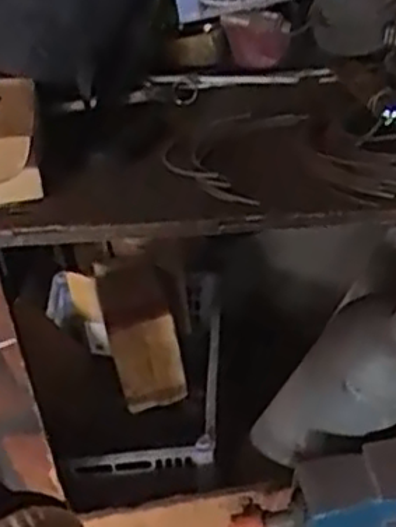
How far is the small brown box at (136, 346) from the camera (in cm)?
146.7
